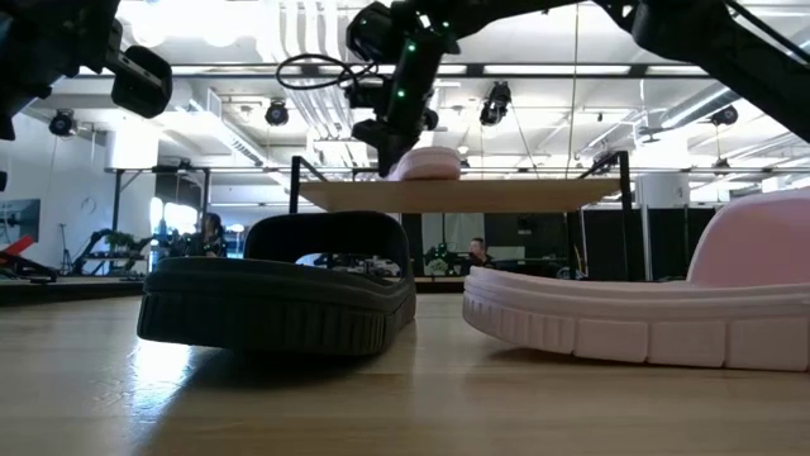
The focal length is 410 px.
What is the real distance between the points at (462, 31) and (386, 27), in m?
0.100
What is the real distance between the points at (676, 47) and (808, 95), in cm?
12.6
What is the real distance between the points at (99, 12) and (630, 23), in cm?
54.9
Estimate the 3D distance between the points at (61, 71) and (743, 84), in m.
0.642
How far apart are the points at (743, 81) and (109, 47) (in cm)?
60.3
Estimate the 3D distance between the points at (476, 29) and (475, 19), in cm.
2.2
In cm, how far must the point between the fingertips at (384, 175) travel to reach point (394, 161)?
4.2
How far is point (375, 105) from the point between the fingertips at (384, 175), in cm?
11.1
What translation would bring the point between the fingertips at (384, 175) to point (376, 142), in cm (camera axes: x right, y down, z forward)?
-0.3, -2.6, -12.4
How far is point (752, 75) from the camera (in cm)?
40.5
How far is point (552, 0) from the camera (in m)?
0.498
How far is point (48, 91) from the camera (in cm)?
37.2
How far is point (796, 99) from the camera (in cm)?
39.1
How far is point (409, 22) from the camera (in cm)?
54.8
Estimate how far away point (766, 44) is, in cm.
40.4
